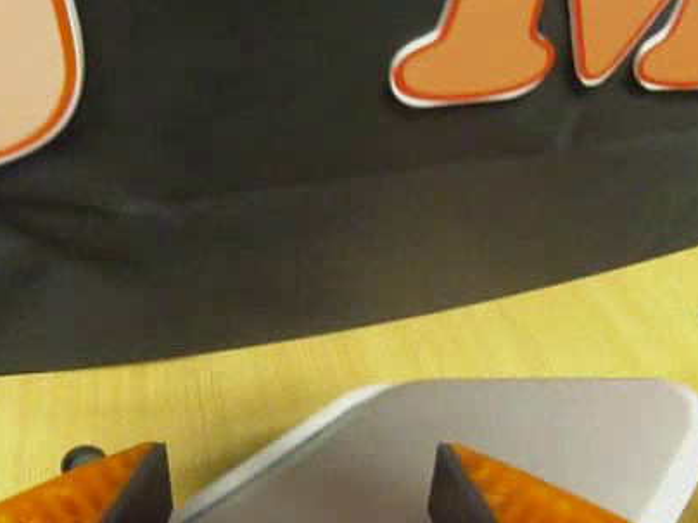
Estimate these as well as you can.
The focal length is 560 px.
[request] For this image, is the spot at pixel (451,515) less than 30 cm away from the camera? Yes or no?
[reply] Yes.
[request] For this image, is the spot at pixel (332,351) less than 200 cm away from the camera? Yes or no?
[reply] Yes.
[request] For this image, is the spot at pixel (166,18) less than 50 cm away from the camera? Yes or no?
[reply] Yes.
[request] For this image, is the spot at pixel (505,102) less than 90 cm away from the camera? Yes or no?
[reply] Yes.
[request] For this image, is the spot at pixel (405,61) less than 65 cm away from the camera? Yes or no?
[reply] Yes.
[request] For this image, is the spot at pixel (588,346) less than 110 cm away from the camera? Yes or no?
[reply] Yes.
